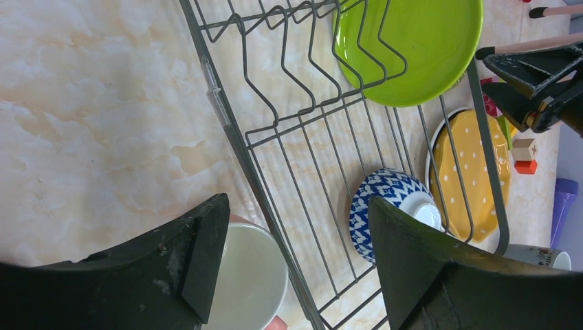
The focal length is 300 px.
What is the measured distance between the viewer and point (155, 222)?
0.842 ft

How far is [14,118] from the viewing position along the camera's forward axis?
0.686ft

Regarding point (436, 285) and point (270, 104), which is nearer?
point (436, 285)

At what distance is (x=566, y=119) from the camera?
0.348 m

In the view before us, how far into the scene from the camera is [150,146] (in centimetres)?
25.4

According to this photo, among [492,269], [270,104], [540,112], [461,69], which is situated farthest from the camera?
[540,112]

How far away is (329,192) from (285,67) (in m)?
0.148

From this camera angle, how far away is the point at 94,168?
9.20 inches

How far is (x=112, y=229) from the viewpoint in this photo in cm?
24.1

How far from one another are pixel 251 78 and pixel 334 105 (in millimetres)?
105

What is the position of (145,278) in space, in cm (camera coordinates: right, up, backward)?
(-3.5, -2.6, -6.9)

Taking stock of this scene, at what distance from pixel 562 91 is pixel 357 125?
0.785 ft

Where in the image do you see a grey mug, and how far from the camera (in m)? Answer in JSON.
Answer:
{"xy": [543, 256], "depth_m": 0.474}

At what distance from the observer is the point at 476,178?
453 millimetres

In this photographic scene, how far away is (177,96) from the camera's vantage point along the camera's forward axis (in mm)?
263

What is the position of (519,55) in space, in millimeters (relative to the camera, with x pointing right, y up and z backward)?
(275, 136, -362)

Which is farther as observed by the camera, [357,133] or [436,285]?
[357,133]

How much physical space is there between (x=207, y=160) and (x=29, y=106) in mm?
134
